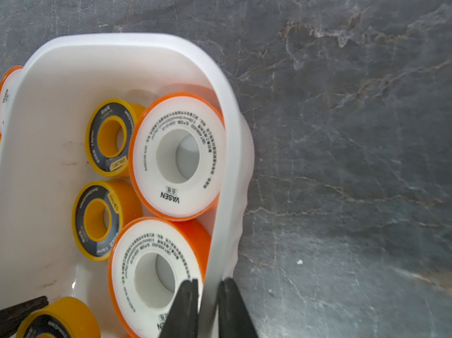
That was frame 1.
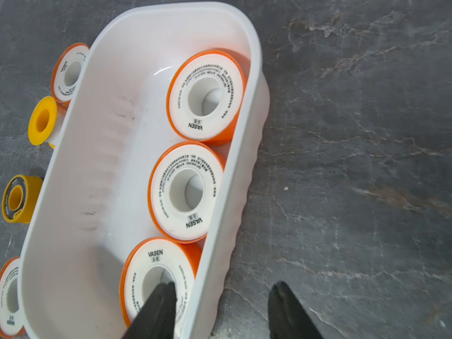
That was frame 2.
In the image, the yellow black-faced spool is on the left.
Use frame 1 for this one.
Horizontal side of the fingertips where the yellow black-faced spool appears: left
